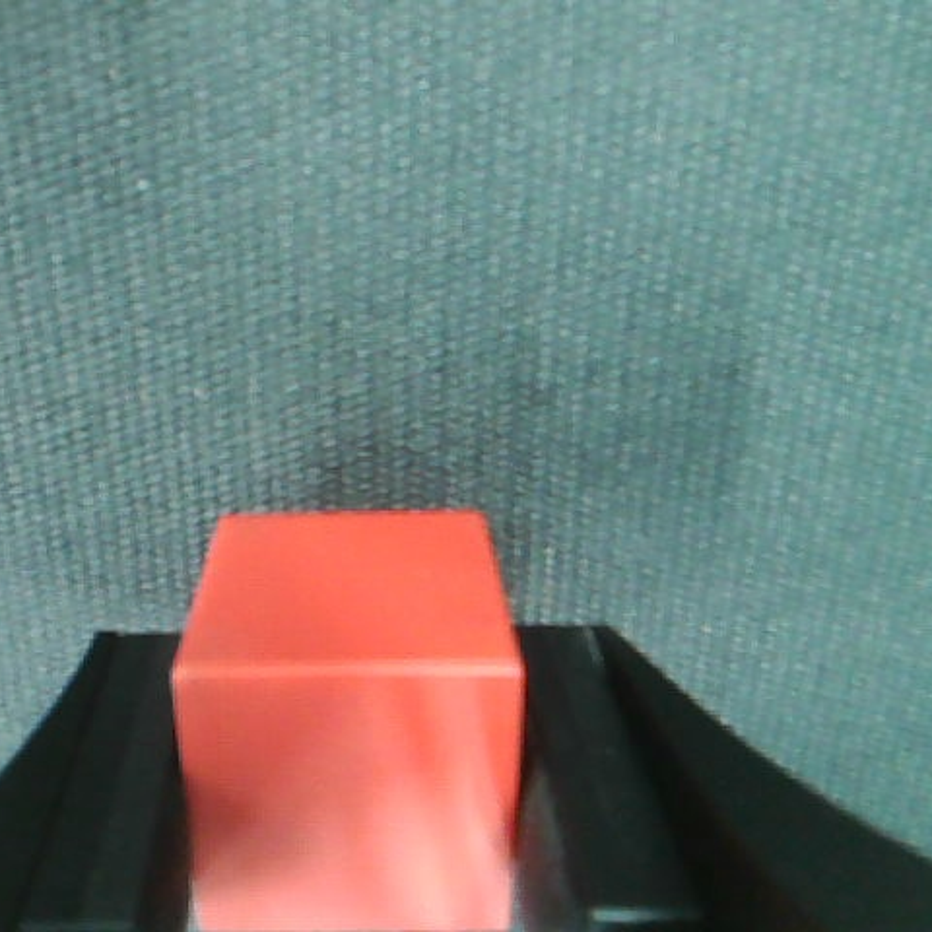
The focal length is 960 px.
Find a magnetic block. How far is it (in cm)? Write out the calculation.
Location: (348, 668)
Edges: (177, 721), (521, 721)
Apparent size = 521 - 177 = 344 px
Physical size ≈ 3.2 cm
Distance from the camera = focal length * physical size / apparent size = 960 * 3.2 / 344 = 8.9 cm
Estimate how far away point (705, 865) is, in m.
0.072
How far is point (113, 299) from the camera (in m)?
0.123
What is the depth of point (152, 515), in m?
0.135
